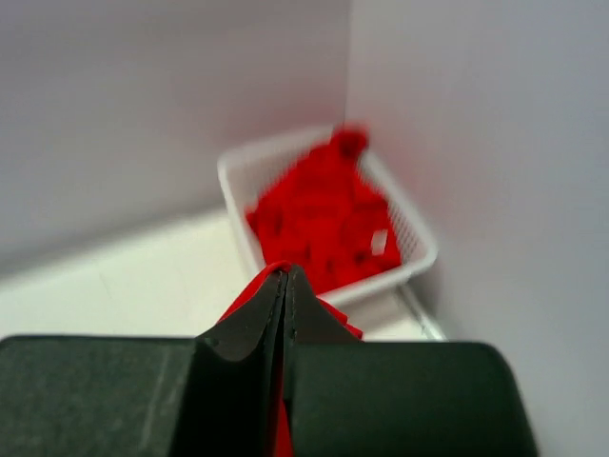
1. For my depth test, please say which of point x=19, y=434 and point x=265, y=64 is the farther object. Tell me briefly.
Point x=265, y=64.
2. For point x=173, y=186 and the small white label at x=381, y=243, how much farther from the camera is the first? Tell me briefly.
Looks like 11.2 cm.
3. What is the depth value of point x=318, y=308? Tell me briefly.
9.9 cm.
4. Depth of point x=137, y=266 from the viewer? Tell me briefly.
Looks like 64.9 cm.
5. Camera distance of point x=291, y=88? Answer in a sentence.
It's 63.1 cm away.
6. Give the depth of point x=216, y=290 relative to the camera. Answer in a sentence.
It's roughly 61.3 cm from the lens.
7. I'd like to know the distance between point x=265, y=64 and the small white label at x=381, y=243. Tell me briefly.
Approximately 33.3 cm.
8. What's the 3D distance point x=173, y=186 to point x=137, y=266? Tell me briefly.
About 15.7 cm apart.
